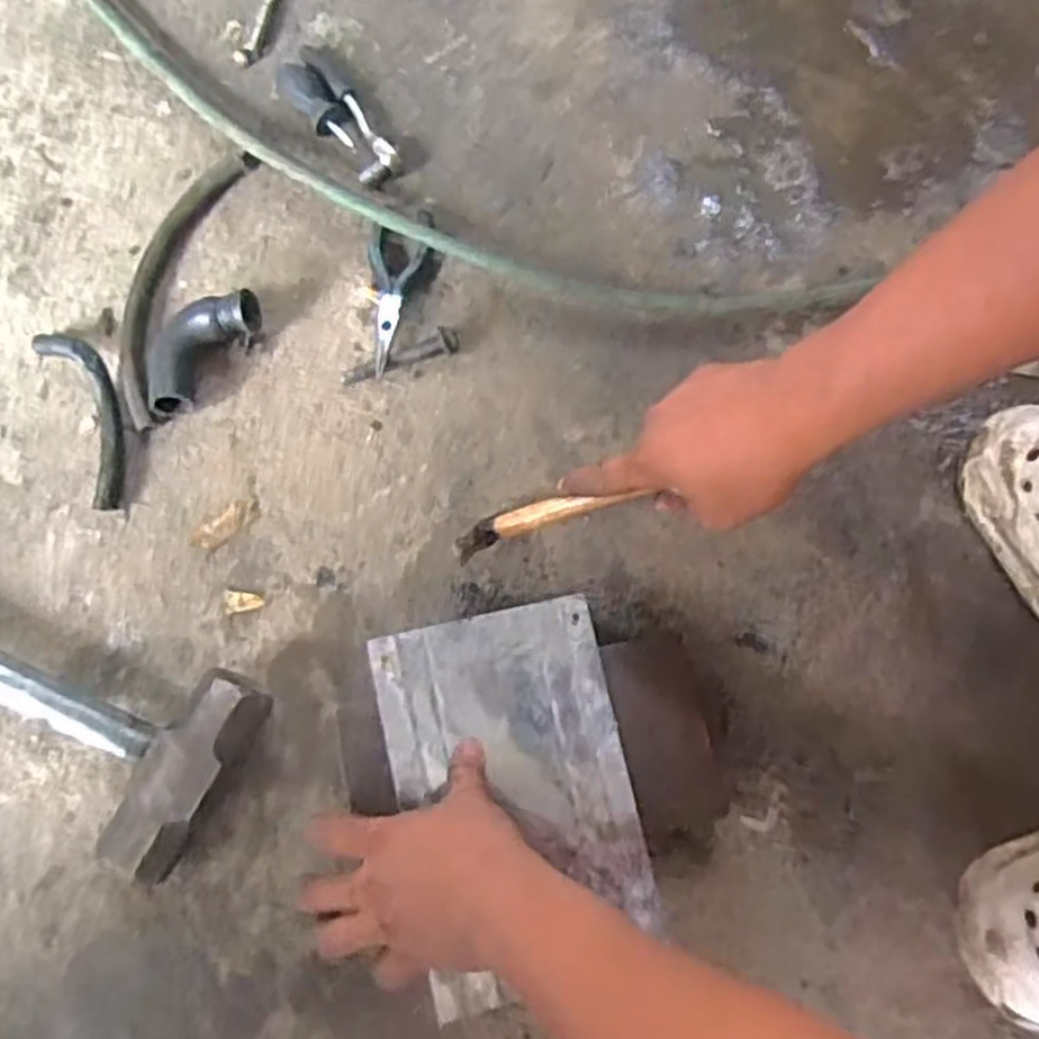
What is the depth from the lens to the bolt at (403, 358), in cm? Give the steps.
Edge pixels: (344, 375), (458, 339)
Physical size parallel to the image plane ≈ 10.0 cm
Size in pixels = sqrt((458 - 344)^2 + (375 - 339)^2) = 120 px
Focal length ≈ 850 px
Distance = focal length * physical size / size in pixels = 850 * 10.0 / 120 = 70.8 cm
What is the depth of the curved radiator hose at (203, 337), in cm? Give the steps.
Edge pixels: (148, 407), (258, 299)
Physical size parallel to the image plane ≈ 12.7 cm
Size in pixels = sqrt((258 - 148)^2 + (407 - 299)^2) = 154 px
Distance = focal length * physical size / size in pixels = 850 * 12.7 / 154 = 70.1 cm
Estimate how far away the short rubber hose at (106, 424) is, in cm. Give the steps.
Edge pixels: (52, 333), (120, 509)
Physical size parallel to the image plane ≈ 15.5 cm
Size in pixels = sqrt((120 - 52)^2 + (509 - 333)^2) = 189 px
Distance = focal length * physical size / size in pixels = 850 * 15.5 / 189 = 69.7 cm
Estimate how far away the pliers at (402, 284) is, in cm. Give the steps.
Edge pixels: (375, 226), (380, 377)
Physical size parallel to the image plane ≈ 12.8 cm
Size in pixels = sqrt((380 - 375)^2 + (377 - 226)^2) = 151 px
Distance = focal length * physical size / size in pixels = 850 * 12.8 / 151 = 72.1 cm
